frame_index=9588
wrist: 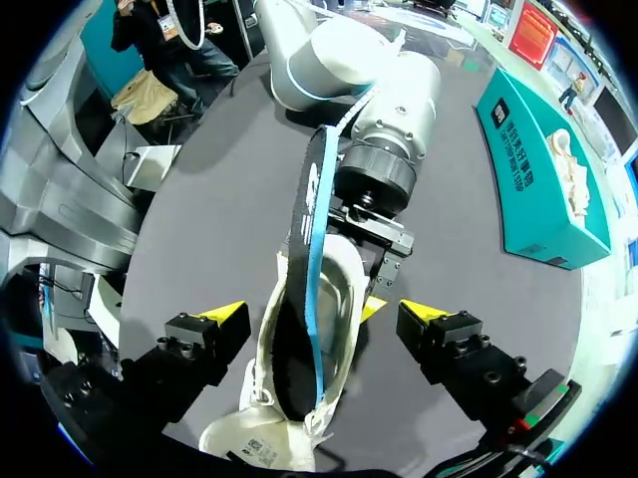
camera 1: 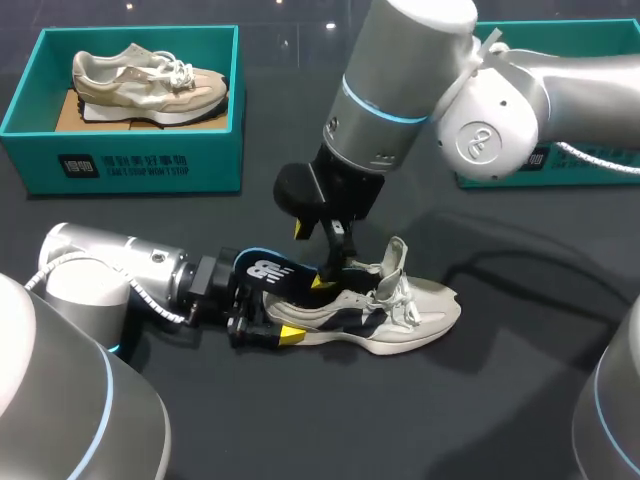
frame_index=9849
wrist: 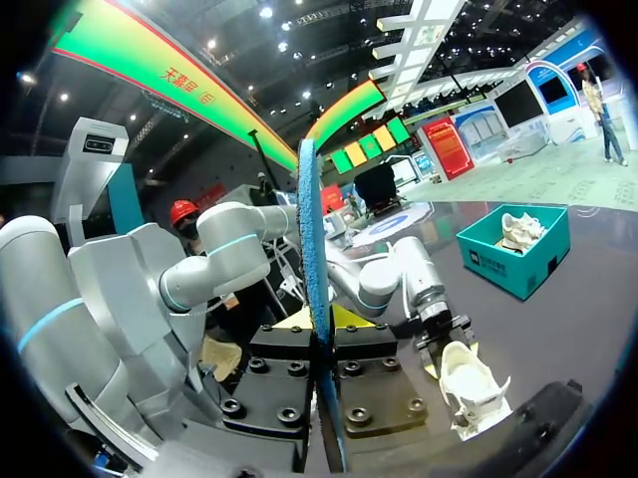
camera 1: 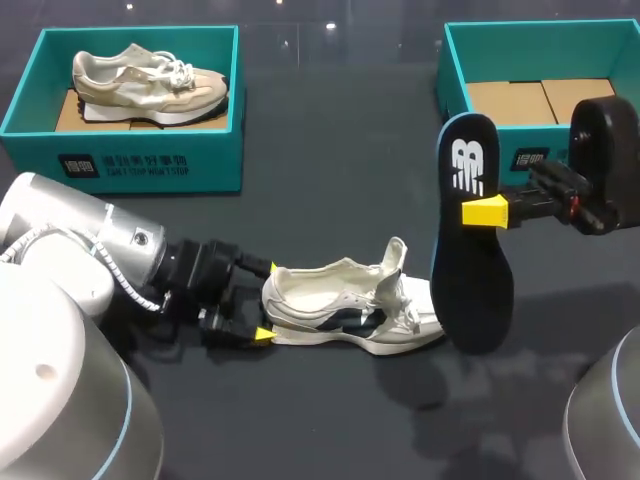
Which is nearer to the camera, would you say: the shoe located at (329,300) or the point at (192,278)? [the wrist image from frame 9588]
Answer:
the shoe located at (329,300)
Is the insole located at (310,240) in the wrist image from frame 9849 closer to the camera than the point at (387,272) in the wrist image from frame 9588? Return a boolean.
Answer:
true
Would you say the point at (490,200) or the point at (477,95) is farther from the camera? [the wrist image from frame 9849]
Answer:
the point at (477,95)
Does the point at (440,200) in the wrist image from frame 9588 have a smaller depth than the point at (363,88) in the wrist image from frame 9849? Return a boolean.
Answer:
true
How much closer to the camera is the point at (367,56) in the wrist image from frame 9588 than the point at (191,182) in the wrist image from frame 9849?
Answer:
642.5 cm
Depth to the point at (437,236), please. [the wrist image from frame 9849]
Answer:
308.3 cm
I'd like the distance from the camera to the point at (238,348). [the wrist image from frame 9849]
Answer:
181.8 cm
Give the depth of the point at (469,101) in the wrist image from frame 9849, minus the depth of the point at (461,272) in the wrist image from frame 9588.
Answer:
644.4 cm
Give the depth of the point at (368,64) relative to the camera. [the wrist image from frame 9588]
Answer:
19.2 cm
